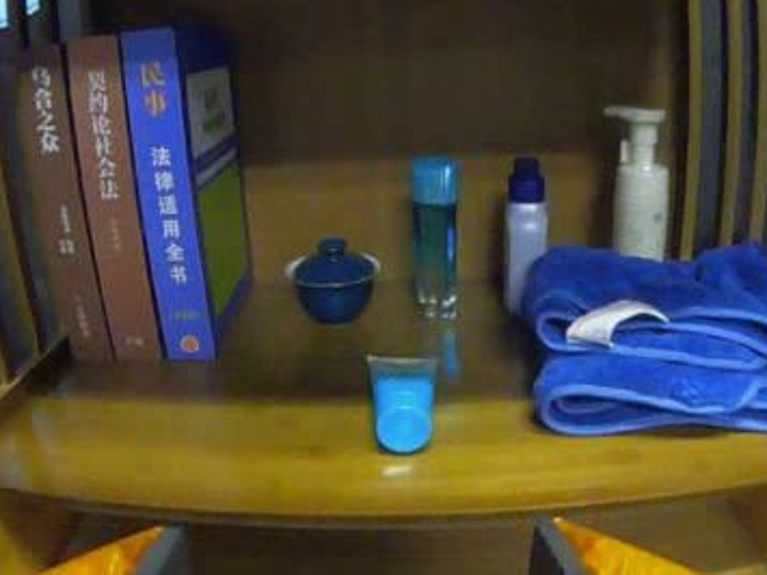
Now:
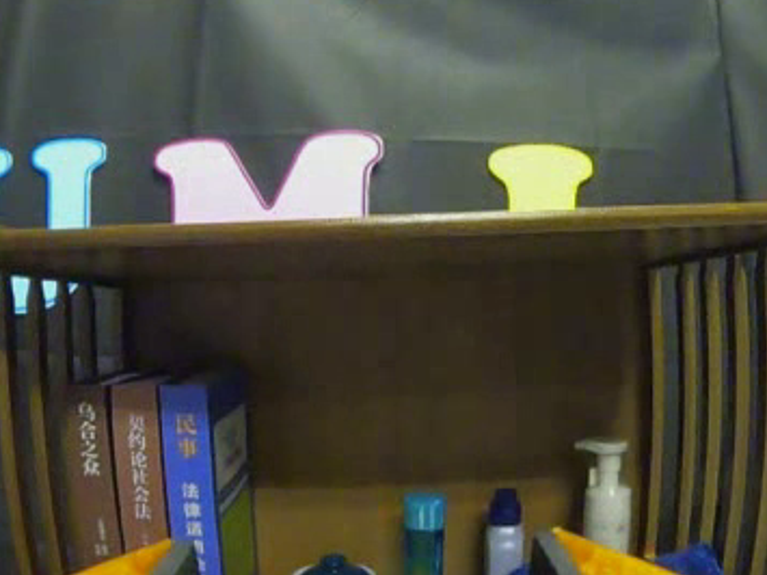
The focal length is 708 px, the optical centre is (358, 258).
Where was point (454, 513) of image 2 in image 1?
[468, 189]
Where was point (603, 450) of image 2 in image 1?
[637, 118]
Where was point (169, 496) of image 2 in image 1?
[137, 165]
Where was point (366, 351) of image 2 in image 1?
[364, 21]
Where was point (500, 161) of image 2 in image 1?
out of view
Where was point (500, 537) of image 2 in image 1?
[521, 216]
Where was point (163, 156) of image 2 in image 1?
out of view
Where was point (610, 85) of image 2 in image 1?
out of view
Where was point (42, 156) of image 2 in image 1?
out of view
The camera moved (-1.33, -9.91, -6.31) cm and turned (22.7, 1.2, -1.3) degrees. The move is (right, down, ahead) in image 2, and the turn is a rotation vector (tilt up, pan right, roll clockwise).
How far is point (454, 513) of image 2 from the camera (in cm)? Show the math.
In image 1: (468, 189)
Lens distortion: too large to triangulate
Estimated depth ≈ 67.9 cm
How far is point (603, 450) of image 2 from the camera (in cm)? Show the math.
In image 1: (637, 118)
Lens distortion: too large to triangulate
Estimated depth ≈ 59.7 cm
